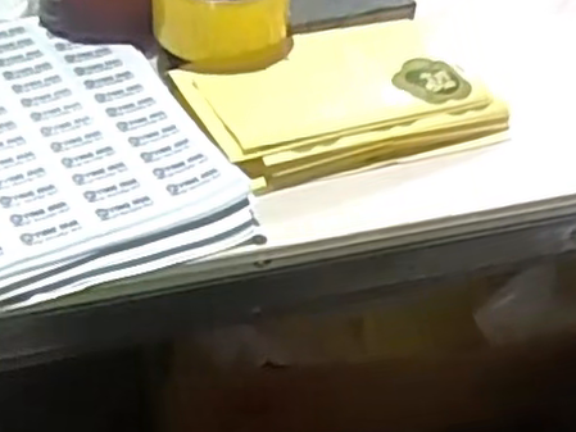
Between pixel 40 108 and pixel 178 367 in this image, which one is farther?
pixel 178 367

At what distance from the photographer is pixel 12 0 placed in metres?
0.709

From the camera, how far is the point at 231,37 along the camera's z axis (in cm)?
63.5

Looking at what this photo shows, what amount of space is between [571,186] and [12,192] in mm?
368

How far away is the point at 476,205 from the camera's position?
0.577m

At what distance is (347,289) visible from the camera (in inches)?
23.01

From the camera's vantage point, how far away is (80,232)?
51.4 cm

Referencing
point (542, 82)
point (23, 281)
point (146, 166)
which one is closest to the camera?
point (23, 281)

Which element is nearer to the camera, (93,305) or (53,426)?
(93,305)

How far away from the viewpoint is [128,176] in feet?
1.833

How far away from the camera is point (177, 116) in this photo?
0.608 meters

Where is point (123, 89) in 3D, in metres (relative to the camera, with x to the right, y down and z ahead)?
(-0.120, -0.093, 0.633)

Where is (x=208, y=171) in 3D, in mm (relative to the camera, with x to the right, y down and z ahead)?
(-51, -29, 557)

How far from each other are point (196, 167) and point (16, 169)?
0.384 feet

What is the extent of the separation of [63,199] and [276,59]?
0.714 feet

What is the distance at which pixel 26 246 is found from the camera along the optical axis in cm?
50.3

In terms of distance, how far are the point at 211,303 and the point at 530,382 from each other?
475mm

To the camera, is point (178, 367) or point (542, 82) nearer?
point (542, 82)

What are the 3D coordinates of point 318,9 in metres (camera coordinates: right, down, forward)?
(0.024, -0.168, 0.724)

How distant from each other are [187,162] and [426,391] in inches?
17.66

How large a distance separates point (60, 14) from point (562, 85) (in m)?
0.398

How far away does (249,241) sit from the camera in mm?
539

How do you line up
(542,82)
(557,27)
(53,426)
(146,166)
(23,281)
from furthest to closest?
1. (53,426)
2. (557,27)
3. (542,82)
4. (146,166)
5. (23,281)
